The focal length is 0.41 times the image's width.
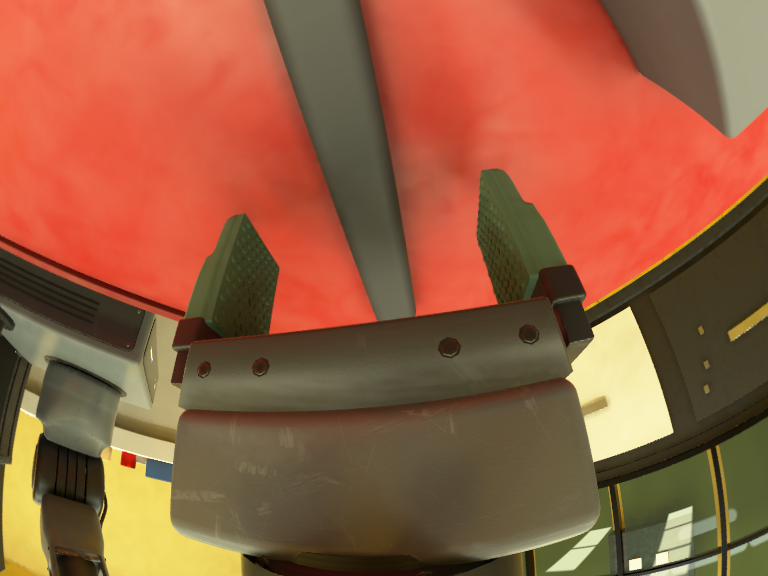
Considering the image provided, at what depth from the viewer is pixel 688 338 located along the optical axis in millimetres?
1191

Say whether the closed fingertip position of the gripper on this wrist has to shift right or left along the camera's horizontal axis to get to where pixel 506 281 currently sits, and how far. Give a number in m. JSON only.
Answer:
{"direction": "right", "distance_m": 0.048}

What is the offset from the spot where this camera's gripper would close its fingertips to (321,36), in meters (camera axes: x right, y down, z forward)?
(-0.012, -0.051, -0.055)

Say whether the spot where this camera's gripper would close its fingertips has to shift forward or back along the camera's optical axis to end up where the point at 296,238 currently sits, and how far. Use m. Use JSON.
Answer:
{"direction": "forward", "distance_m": 0.039}

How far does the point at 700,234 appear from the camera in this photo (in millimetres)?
1217

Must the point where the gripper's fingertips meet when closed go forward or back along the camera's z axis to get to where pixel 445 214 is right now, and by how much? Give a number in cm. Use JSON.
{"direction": "forward", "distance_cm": 3.1}

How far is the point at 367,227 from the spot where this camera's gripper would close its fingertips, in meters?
0.016

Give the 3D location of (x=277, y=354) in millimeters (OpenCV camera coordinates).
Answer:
(-25, 16, 69)

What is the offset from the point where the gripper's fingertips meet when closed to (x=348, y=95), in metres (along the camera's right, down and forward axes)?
(-0.005, -0.038, -0.036)

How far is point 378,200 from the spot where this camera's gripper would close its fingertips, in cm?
1.2

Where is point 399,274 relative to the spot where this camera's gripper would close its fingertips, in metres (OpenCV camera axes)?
(0.016, 0.020, 0.047)

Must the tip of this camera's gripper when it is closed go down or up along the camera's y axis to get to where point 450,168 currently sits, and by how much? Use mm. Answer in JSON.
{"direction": "up", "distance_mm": 28}

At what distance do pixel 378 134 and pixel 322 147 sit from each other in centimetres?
2.2

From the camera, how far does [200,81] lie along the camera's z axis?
8.9 cm

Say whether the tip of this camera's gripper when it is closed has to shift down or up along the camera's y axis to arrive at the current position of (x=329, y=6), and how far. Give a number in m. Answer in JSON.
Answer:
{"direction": "up", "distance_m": 0.057}

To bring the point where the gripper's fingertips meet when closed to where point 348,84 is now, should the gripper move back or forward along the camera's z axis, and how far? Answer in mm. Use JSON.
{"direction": "back", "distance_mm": 40}

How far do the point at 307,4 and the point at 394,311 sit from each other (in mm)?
177

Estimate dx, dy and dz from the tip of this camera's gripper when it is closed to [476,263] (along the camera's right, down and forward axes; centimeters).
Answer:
(6.7, 1.2, 6.6)

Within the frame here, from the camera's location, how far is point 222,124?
107mm
